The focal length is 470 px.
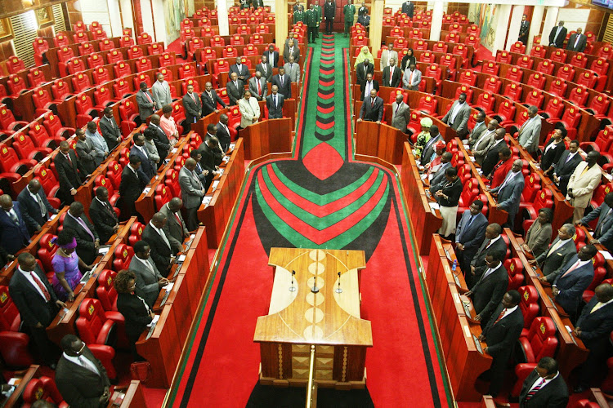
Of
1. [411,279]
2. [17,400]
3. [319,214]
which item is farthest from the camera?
[319,214]

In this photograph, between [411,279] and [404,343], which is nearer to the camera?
[404,343]

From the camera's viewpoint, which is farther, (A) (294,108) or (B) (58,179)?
(A) (294,108)

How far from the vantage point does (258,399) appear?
167 inches

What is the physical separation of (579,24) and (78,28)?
1574cm

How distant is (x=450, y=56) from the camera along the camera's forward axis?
1150 cm

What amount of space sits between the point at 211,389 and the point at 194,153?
312 cm

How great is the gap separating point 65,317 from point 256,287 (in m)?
2.12

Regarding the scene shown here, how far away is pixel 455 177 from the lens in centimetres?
557

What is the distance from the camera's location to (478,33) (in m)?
15.1

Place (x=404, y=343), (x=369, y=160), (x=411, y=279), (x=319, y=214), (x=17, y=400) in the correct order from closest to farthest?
(x=17, y=400), (x=404, y=343), (x=411, y=279), (x=319, y=214), (x=369, y=160)

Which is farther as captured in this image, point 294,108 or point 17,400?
point 294,108

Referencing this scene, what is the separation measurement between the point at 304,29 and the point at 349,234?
9541 mm

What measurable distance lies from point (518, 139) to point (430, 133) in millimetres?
1591

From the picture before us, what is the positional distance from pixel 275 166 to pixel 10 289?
5.03m

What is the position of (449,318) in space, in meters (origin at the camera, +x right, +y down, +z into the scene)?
(1.36, 1.09, 4.52)

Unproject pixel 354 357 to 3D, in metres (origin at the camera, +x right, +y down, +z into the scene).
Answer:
(0.42, 1.35, 4.18)

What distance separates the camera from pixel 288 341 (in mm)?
4020

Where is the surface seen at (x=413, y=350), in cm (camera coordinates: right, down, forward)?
(107, 148, 478)

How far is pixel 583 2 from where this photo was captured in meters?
10.6

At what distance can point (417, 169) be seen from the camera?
686cm

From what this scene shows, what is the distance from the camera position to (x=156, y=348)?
12.9ft

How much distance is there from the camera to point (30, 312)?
4066 mm
